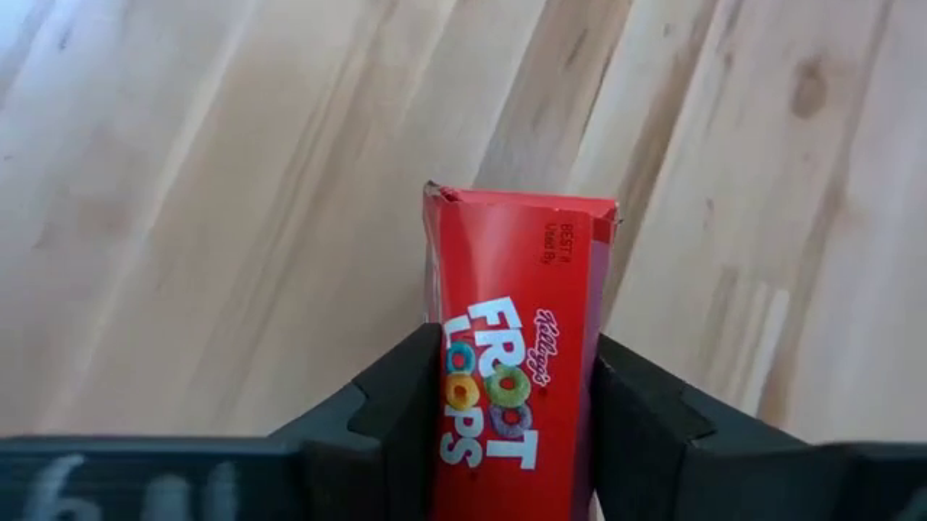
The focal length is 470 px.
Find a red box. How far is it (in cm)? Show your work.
Position in the image: (519, 245)
Edges: (442, 352), (594, 352)
Size in the image = 594 − 442 = 152 px
Physical size ≈ 2.7 cm
Distance = focal length × physical size / size in the image = 470 × 2.7 / 152 = 8.3 cm
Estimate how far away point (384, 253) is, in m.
0.229
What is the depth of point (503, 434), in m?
0.080
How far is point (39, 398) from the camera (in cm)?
21.0
